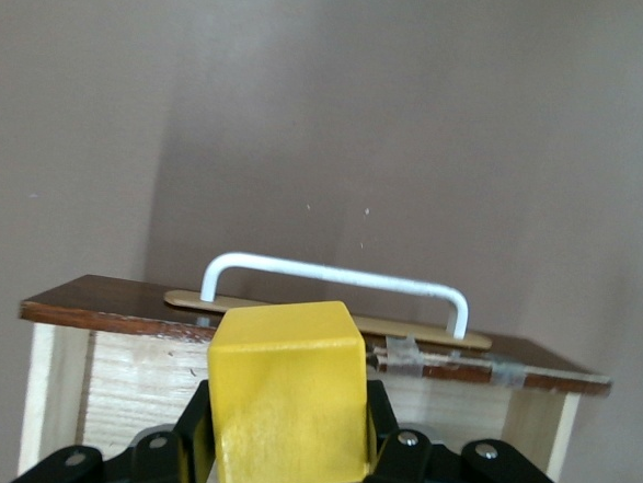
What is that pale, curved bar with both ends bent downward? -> A handle
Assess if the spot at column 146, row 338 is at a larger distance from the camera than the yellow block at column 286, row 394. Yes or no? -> yes
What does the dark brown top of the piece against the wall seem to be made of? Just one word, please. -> Wood
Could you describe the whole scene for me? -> A wooden piece with a dark brown top and pale lower parts stands in front of a plain greyish-brown wall, with a pale handle on a thin light-brown strip on top. Clear tape is stuck along part of its front edge. In the foreground, a yellow block sits between black gripper parts with visible screws.
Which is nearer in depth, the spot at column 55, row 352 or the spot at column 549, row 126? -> It looks like the spot at column 55, row 352 is nearer.
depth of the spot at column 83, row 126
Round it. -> 14 inches, roughly.
